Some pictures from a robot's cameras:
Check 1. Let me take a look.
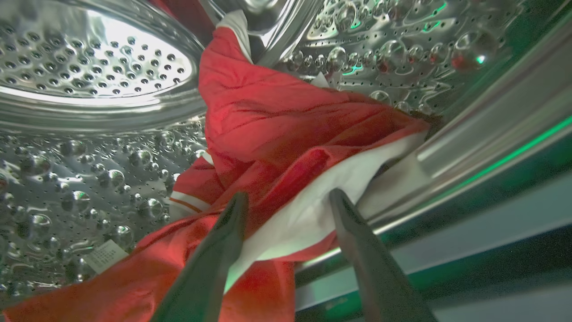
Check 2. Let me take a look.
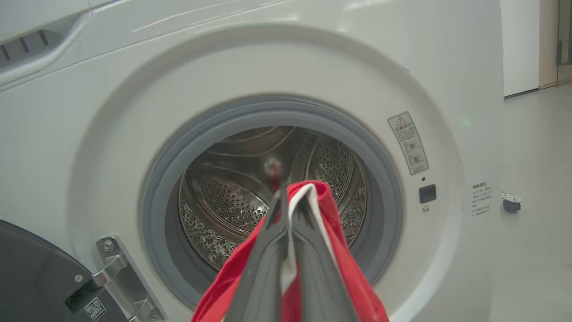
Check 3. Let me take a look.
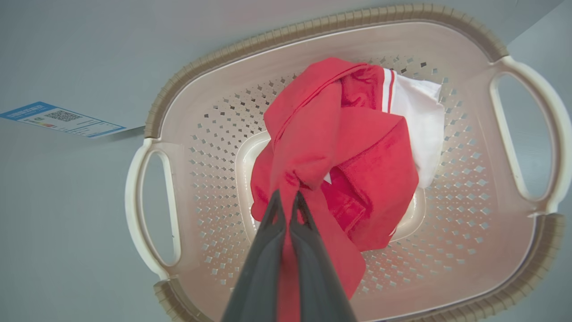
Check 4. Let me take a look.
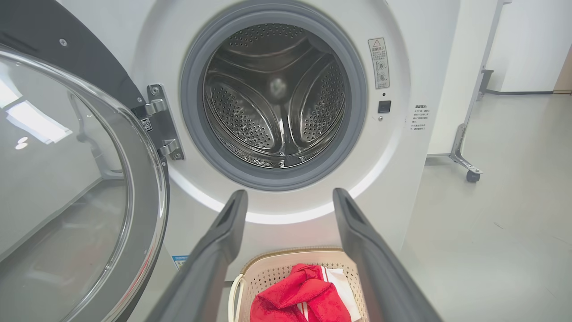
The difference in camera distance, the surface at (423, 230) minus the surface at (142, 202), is five hundred ninety-nine millimetres.
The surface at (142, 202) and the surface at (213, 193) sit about one hundred ninety-four millimetres from each other.
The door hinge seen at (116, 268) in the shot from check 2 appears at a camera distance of two hundred seventy-one millimetres.
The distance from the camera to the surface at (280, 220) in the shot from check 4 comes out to five hundred thirty-five millimetres.
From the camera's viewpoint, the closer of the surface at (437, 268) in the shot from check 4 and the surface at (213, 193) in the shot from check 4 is the surface at (213, 193) in the shot from check 4.
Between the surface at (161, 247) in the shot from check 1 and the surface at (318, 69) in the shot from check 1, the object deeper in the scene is the surface at (318, 69) in the shot from check 1.
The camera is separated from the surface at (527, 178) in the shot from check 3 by three hundred thirty-seven millimetres.
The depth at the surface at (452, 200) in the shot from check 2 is two hundred eighty millimetres.
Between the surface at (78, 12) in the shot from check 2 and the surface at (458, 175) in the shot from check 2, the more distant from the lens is the surface at (458, 175) in the shot from check 2.
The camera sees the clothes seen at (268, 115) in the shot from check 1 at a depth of one hundred seventy millimetres.
